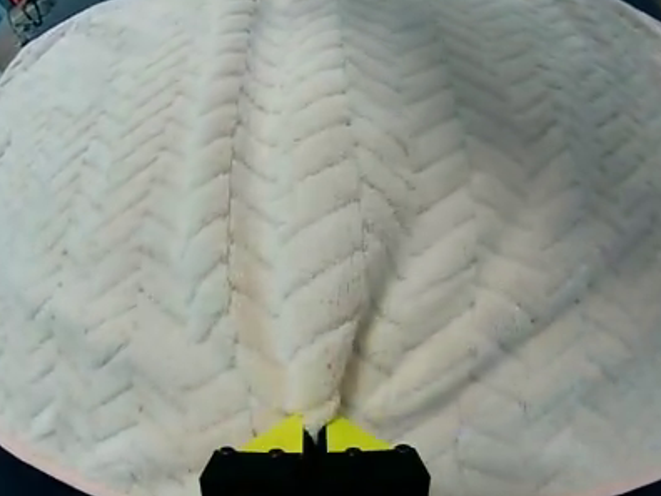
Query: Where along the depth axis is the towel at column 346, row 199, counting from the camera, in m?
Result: roughly 0.129 metres
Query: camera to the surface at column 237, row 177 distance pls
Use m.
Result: roughly 0.134 metres
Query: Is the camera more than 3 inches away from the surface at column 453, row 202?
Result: yes
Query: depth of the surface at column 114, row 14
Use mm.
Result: roughly 188 millimetres
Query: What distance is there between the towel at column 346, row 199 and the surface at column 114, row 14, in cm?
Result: roughly 24.1 centimetres
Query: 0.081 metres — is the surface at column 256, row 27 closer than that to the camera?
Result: no
